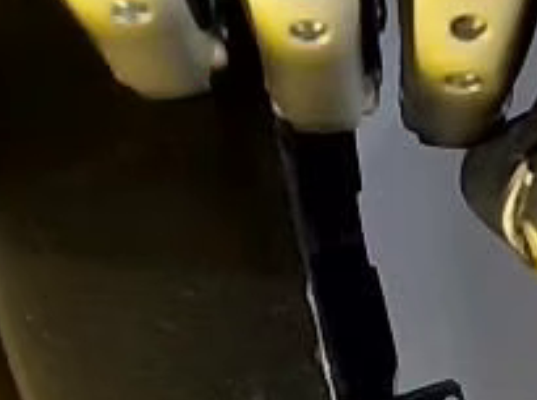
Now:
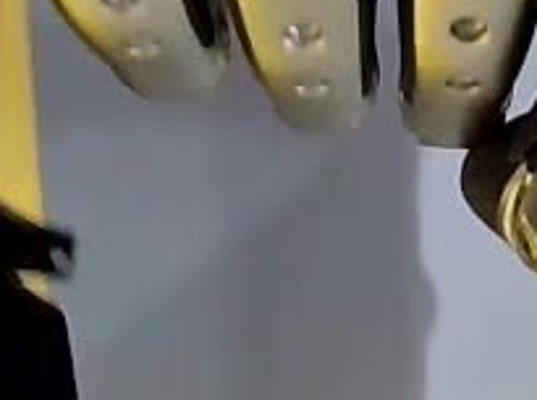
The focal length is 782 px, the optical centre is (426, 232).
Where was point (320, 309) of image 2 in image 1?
hidden
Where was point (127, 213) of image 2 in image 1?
hidden
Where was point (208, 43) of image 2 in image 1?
on the gripper
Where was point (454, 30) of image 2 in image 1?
on the gripper
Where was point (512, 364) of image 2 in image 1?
out of view
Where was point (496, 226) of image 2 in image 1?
on the gripper
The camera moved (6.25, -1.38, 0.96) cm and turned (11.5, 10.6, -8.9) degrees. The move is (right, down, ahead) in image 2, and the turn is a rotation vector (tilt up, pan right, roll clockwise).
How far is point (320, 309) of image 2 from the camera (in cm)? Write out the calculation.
Same point in image 1: hidden, so can't triangulate
Estimated depth ≈ 71.8 cm
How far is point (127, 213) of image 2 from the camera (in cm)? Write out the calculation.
Same point in image 1: hidden, so can't triangulate
Estimated depth ≈ 65.4 cm
